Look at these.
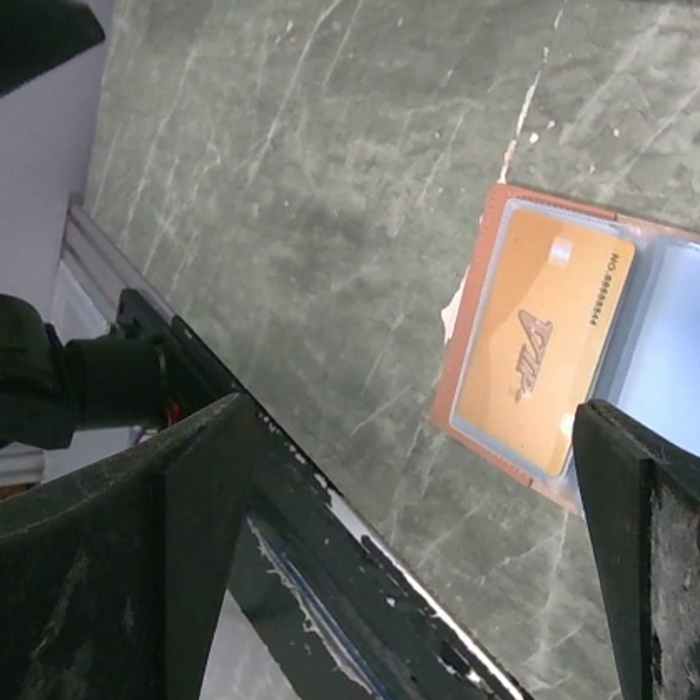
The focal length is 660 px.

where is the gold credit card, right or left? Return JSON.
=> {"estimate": "right"}
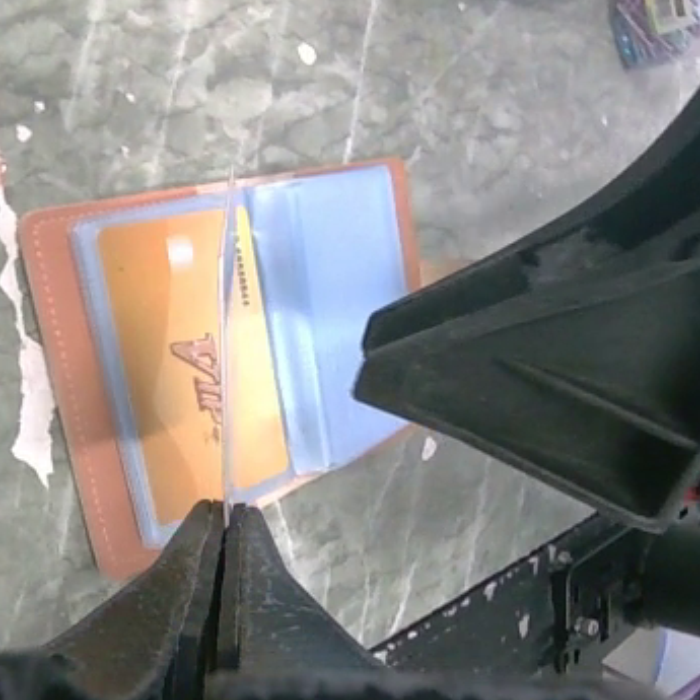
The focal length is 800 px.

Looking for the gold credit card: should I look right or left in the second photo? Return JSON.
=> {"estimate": "left"}
